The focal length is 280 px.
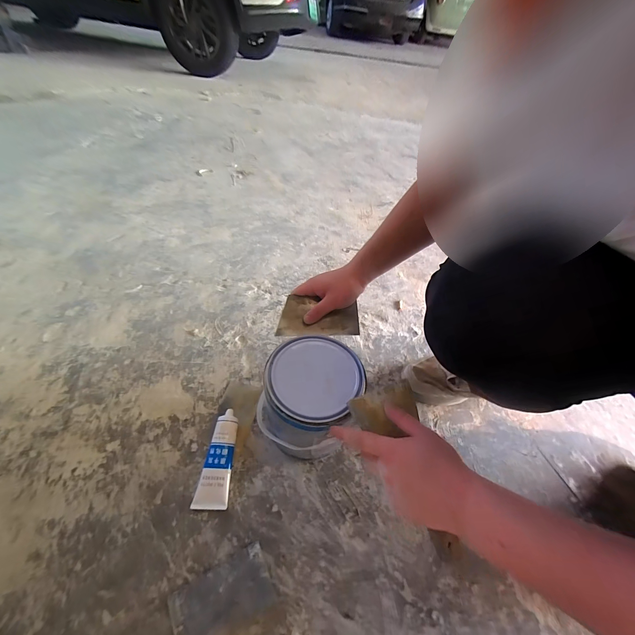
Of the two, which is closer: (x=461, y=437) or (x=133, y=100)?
(x=461, y=437)

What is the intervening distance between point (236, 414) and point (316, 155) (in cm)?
138.8

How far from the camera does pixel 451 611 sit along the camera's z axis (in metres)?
0.38

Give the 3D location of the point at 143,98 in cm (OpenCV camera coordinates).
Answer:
(-111.4, -140.0, 180.1)

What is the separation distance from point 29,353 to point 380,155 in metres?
1.77

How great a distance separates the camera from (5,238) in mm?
814

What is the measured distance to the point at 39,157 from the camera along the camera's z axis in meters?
1.14

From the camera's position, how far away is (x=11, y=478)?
43.5 cm

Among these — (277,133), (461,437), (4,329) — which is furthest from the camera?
(277,133)

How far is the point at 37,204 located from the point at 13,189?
0.484 ft

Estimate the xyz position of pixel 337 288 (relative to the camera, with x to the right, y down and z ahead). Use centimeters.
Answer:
(3.3, -4.9, 47.3)

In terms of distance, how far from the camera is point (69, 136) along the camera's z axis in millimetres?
1303

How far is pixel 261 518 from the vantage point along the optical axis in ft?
1.41

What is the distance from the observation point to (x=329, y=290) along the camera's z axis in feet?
1.55

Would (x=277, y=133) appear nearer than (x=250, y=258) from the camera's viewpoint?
No

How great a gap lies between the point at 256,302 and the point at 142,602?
551 millimetres

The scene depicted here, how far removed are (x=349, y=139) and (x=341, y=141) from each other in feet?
0.34

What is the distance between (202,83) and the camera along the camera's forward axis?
2.17 m

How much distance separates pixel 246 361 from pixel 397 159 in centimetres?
156.1

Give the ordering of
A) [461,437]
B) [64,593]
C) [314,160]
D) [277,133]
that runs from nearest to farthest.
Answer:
[64,593]
[461,437]
[314,160]
[277,133]

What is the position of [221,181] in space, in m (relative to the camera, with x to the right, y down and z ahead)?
(-0.399, -0.565, 1.167)

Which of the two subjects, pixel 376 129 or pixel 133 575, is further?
pixel 376 129

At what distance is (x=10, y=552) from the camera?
1.247ft
